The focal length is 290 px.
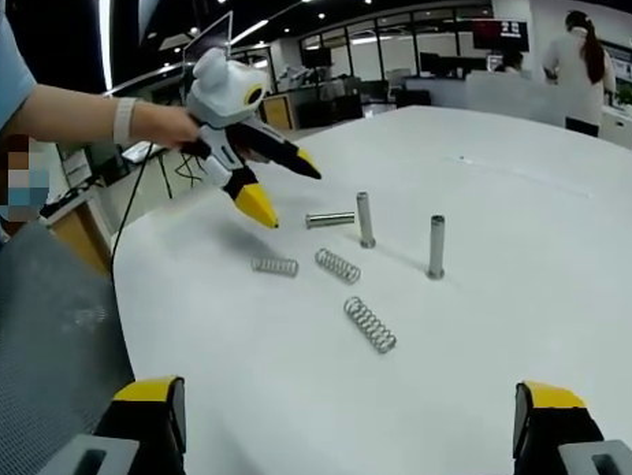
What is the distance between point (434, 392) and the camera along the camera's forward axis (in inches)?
6.03

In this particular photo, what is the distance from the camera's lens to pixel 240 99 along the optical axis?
0.271 meters

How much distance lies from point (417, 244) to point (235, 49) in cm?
658.3

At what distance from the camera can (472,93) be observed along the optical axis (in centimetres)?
97.4

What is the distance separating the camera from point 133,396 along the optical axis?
0.076 metres

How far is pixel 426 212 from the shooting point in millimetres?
339

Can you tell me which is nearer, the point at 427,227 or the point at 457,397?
the point at 457,397

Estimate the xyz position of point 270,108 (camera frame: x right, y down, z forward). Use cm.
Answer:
(-85.5, -231.0, 481.6)

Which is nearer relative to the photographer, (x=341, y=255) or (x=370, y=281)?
(x=370, y=281)

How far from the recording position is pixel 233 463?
136 millimetres

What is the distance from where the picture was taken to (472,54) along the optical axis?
387.4cm

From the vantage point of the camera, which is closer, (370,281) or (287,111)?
(370,281)

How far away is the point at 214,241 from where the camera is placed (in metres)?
0.387

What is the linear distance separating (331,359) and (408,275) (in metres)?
0.107

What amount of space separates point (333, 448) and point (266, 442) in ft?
0.142

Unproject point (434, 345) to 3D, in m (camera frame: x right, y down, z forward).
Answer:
(0.083, 0.076, 0.183)

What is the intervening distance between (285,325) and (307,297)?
3.4 cm

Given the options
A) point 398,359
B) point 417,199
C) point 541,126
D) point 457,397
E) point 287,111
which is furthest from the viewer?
point 287,111

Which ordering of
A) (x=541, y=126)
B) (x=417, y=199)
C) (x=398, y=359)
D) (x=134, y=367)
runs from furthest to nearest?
1. (x=541, y=126)
2. (x=417, y=199)
3. (x=134, y=367)
4. (x=398, y=359)

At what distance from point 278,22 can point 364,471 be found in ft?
22.107

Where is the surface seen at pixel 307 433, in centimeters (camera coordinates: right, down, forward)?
(-0.8, 11.9, 14.9)

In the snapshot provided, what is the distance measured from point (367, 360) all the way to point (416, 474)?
0.088 meters

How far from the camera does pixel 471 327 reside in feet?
0.613
